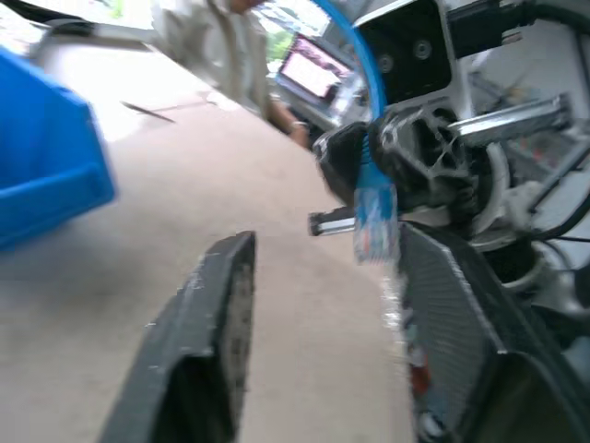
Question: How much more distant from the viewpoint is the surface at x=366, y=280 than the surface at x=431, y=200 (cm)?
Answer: The additional distance from the camera to the surface at x=366, y=280, beyond the surface at x=431, y=200, is 28.4 cm.

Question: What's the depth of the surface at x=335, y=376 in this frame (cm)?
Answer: Judging by eye, the surface at x=335, y=376 is 26.3 cm from the camera.

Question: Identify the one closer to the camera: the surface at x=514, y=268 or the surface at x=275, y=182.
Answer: Comparing how far the surface at x=514, y=268 and the surface at x=275, y=182 are from the camera, the nearer is the surface at x=514, y=268.

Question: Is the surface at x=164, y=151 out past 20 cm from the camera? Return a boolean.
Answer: True

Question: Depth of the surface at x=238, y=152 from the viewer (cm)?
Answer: The surface at x=238, y=152 is at a depth of 49.2 cm.

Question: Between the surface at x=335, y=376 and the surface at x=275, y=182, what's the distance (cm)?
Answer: In the real scene, the surface at x=335, y=376 and the surface at x=275, y=182 are separated by 27.6 cm, point to point.

